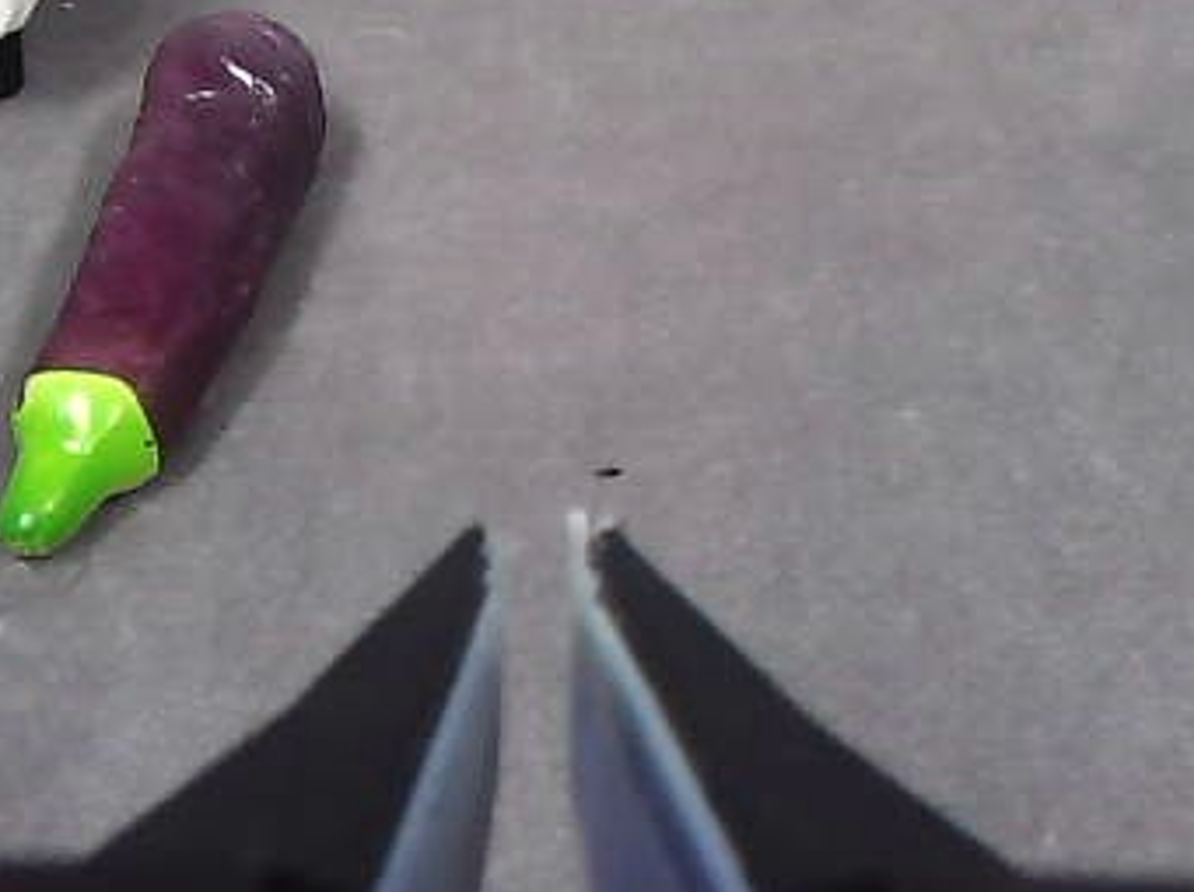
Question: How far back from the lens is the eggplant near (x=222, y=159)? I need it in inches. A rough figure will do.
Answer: 13 in

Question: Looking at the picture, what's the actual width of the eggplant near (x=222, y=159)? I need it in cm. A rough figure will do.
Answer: 3 cm

